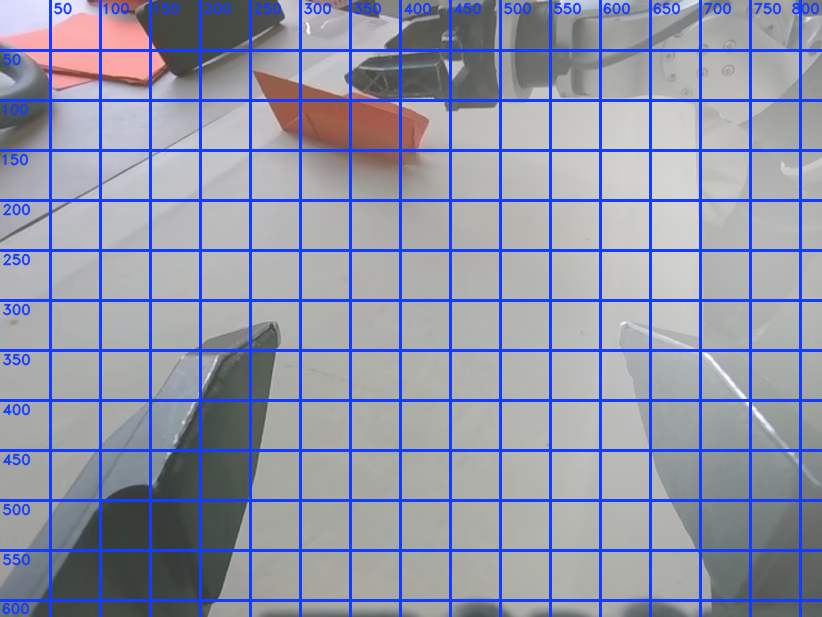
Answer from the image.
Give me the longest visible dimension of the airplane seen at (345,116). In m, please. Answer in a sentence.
The estimated length of the airplane seen at (345,116) is 0.131 meters.

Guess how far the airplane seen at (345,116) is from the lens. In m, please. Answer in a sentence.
Measured from the camera, the airplane seen at (345,116) is 0.386 meters away.

